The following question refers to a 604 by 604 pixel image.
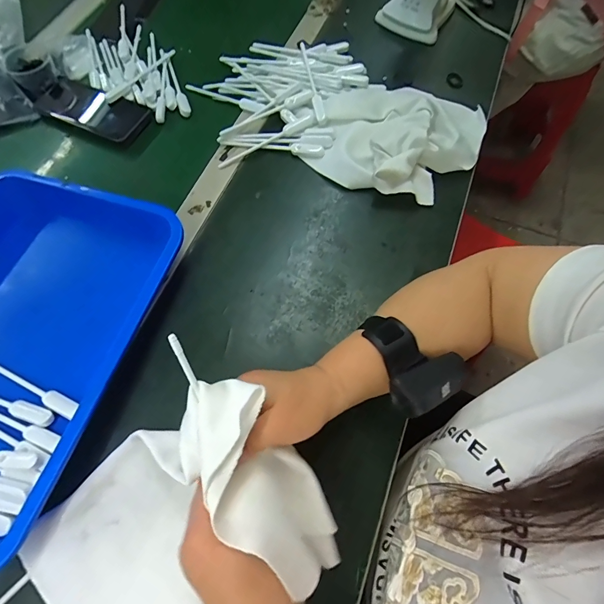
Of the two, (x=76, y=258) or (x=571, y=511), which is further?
(x=76, y=258)

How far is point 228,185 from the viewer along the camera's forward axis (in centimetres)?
47.1

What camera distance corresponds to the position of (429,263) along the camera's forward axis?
452mm

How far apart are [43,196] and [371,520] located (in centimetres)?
51.5

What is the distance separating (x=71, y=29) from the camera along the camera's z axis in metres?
0.582

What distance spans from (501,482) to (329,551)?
0.138 meters

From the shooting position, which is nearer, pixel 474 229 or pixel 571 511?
pixel 571 511

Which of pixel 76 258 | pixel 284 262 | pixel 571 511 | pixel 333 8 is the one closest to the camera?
pixel 571 511

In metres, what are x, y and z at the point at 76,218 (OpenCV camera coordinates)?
(-0.292, -0.108, 0.465)

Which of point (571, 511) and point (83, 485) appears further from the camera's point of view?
point (83, 485)

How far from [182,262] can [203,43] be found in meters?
0.425

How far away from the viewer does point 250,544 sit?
0.220m

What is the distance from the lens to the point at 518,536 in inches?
8.48

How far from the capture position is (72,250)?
18.68 inches

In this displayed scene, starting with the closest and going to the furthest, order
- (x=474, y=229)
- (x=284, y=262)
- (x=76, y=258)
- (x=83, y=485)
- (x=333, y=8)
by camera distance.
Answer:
(x=83, y=485) → (x=284, y=262) → (x=76, y=258) → (x=333, y=8) → (x=474, y=229)

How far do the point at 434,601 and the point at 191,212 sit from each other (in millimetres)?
448

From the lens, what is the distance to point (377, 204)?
45.8 centimetres

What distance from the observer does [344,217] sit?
0.452 metres

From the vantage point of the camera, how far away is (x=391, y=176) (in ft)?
1.439

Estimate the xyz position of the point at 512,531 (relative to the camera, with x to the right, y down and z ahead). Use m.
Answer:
(0.128, 0.140, 0.219)

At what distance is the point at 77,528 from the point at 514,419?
0.370 m

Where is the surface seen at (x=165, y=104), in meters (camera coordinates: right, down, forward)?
(-0.203, -0.292, 0.533)

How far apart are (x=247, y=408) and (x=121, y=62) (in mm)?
612
